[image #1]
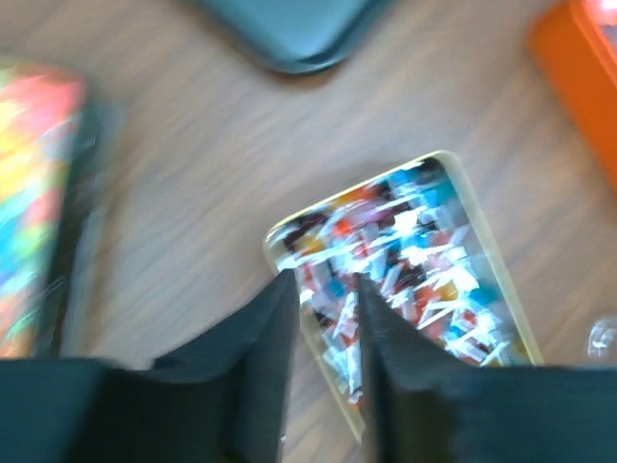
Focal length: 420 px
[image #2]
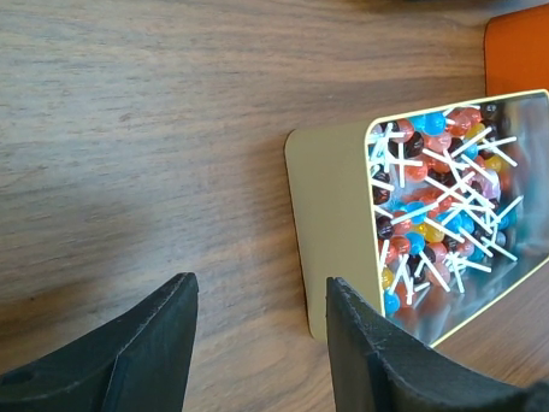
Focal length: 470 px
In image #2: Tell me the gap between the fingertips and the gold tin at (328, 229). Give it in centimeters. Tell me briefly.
Approximately 7.4 cm.
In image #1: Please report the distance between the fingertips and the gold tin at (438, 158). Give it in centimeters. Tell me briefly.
15.7 cm away.
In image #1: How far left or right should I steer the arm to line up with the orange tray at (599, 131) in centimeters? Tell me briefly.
Estimate: 19.3 cm to the right.
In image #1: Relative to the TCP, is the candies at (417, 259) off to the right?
Yep
